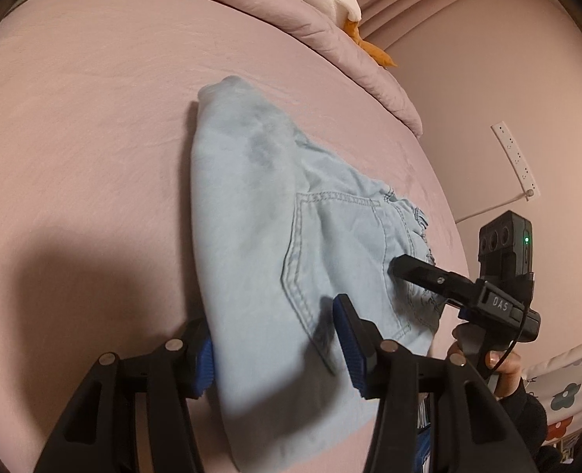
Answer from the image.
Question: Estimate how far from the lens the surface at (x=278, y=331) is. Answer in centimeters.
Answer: Roughly 9.7cm.

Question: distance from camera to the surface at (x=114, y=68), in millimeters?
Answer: Roughly 103mm.

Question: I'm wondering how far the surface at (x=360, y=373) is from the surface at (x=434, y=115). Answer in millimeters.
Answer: Roughly 1332mm.

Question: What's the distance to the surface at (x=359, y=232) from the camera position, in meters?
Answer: Roughly 0.158m.

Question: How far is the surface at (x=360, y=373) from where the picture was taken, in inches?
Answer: Roughly 2.8in.

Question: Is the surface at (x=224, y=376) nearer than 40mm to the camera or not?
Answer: No.

